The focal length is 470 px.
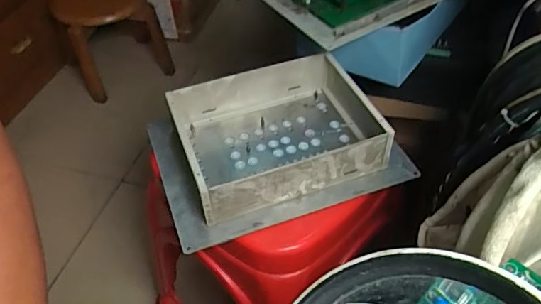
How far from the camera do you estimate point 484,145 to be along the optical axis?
0.441m

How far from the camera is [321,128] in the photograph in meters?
0.644

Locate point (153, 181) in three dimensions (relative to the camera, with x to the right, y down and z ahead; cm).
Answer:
(-15.6, 3.9, 63.0)

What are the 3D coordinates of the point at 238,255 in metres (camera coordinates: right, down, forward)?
(-0.038, 0.123, 0.562)

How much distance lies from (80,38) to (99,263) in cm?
57.5

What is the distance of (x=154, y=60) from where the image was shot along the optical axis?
4.911 feet

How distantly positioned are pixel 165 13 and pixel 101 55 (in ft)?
0.774

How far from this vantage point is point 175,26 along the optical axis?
1499mm

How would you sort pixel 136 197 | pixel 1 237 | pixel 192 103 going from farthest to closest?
1. pixel 136 197
2. pixel 192 103
3. pixel 1 237

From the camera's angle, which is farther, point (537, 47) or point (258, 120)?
point (258, 120)

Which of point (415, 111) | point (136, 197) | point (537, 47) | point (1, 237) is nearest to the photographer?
point (1, 237)

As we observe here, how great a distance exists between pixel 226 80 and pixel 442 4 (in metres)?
0.314

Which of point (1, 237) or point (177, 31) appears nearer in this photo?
point (1, 237)

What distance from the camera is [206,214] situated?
0.532 metres

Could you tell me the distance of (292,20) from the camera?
0.651m

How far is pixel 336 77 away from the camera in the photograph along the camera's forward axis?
0.664 meters

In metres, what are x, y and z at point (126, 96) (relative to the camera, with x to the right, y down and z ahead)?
(-0.438, -0.167, 1.431)

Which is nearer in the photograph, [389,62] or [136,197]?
[389,62]

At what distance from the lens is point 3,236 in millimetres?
294

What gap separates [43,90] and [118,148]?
0.308 meters

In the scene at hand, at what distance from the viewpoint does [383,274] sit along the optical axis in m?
0.146

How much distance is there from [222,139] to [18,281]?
1.231ft

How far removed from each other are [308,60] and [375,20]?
102 mm
